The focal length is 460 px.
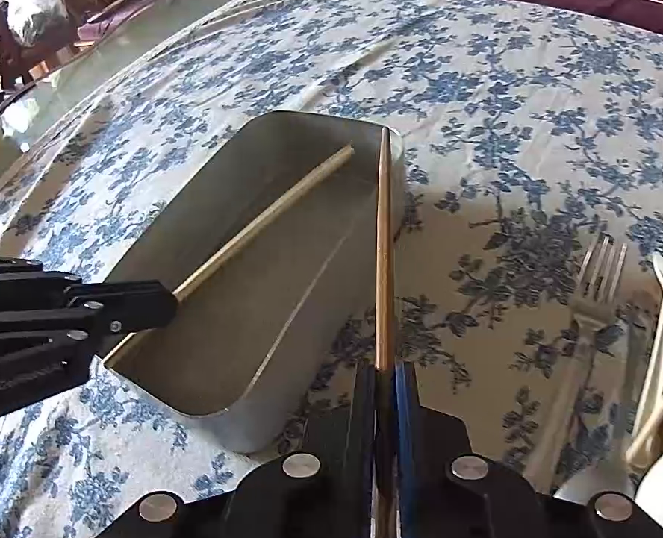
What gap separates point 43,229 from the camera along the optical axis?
0.387 meters

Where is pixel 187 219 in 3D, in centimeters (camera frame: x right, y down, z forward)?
(-9.5, -3.2, 29.0)

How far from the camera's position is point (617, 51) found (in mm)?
412

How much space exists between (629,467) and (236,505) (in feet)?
0.654

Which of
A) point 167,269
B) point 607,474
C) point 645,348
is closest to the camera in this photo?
point 607,474

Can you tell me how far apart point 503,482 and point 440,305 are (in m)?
0.193

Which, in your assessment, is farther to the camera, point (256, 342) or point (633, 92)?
point (633, 92)

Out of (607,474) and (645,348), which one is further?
(645,348)

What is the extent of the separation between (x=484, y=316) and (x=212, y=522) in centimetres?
20.8

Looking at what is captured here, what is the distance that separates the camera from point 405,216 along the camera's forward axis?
30.4 cm

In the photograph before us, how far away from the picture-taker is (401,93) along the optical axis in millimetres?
405

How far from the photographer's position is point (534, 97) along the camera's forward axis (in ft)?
1.215

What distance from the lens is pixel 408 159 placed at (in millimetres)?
343

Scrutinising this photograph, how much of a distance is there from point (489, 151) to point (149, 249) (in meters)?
0.254

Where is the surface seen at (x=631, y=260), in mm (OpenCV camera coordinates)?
(189, -5, 247)

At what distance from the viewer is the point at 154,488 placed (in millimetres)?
217

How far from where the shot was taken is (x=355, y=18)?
1.805 ft
